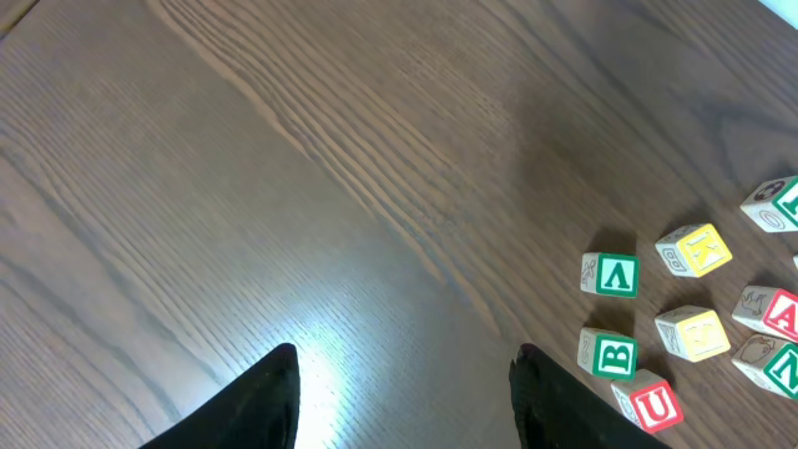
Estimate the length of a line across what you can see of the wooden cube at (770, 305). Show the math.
Real size ~ 3.2 cm
Edge pixels: (763, 331), (775, 288)
Size in the image = sqrt((775 - 763)**2 + (331 - 288)**2) = 45 px
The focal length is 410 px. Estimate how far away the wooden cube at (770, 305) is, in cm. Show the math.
Depth = focal length * real size / size in the image = 410 * 3.2 / 45 = 29.2 cm
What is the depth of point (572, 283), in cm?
32.7
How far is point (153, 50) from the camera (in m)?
0.37
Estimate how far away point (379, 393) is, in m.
0.33
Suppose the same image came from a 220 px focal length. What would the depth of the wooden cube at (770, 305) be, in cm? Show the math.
Depth = focal length * real size / size in the image = 220 * 3.2 / 45 = 15.6 cm
